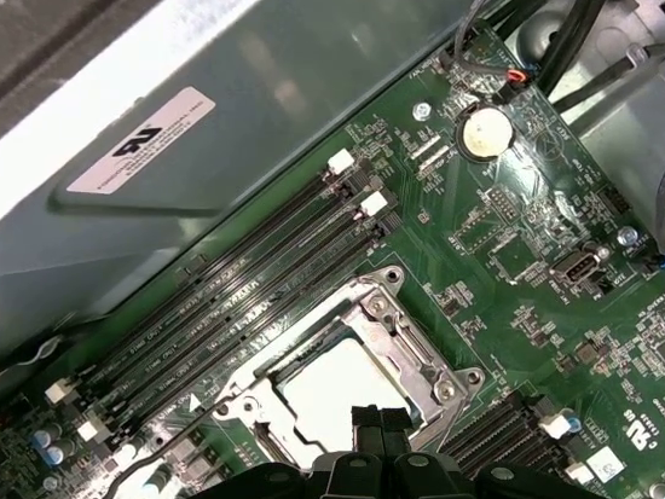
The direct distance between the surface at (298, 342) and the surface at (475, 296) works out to 78 millimeters.
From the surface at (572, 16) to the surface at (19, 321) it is 240 millimeters.
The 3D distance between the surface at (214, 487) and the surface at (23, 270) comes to 65 millimeters.
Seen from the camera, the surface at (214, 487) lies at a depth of 102 millimeters.
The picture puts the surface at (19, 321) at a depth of 153 millimeters.
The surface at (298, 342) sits 205 millimeters from the camera.
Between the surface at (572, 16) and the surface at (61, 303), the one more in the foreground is the surface at (61, 303).
